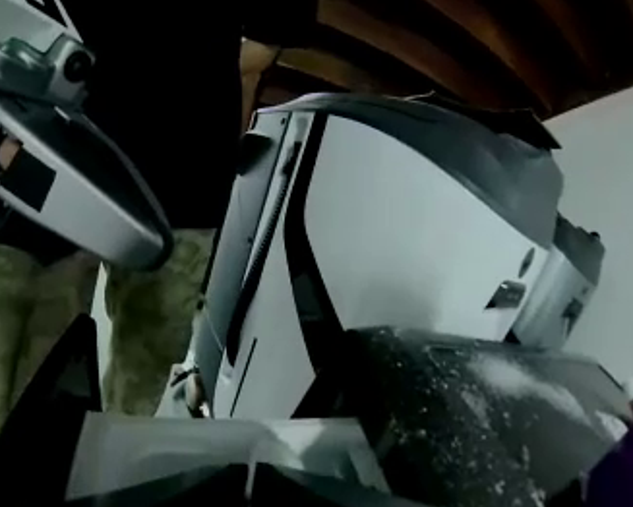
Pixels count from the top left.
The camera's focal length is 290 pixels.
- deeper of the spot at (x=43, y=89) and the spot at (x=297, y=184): The spot at (x=297, y=184)
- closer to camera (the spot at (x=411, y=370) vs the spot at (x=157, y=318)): The spot at (x=411, y=370)
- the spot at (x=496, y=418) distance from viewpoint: 145 mm
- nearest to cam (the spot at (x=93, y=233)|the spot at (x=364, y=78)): The spot at (x=93, y=233)
